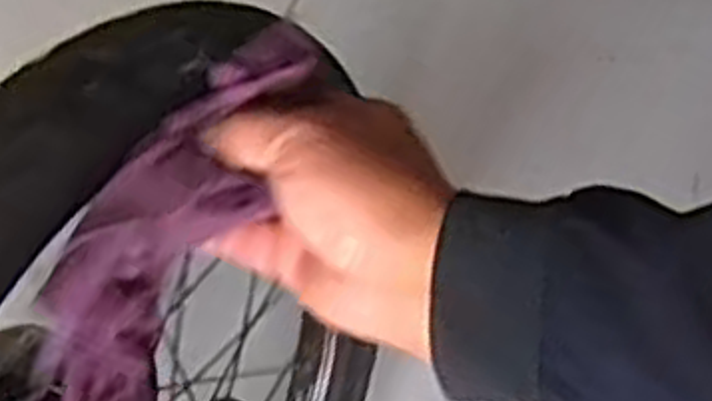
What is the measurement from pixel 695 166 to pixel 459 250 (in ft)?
1.924

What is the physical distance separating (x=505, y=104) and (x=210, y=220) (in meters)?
0.537

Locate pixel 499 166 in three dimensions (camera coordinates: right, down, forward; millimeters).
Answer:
(119, -28, 990)

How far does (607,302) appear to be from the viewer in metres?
0.396

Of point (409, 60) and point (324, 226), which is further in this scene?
point (409, 60)

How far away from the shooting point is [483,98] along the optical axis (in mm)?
986

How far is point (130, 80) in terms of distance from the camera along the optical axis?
47.4 centimetres

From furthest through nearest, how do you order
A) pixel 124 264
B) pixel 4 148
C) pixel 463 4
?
1. pixel 463 4
2. pixel 124 264
3. pixel 4 148

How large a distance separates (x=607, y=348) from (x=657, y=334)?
0.057ft

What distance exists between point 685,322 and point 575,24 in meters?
0.619

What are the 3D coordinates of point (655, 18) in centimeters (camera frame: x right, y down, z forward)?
(25.6, -15.5, 101.3)

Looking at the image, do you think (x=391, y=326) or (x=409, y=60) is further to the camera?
(x=409, y=60)

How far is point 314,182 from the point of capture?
0.454 m

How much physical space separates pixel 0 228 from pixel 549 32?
24.75 inches

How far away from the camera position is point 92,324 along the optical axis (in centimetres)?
49.5

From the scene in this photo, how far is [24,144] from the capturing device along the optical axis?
1.447 feet

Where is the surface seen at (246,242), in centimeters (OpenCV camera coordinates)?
(-4.4, 1.7, 49.8)

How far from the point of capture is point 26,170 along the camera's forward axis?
43.9 cm

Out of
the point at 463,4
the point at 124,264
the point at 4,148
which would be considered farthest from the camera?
the point at 463,4

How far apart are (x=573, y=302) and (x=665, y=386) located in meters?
0.041

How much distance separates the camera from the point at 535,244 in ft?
1.355

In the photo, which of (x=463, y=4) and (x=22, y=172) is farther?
(x=463, y=4)

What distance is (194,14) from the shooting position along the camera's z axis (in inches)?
20.95
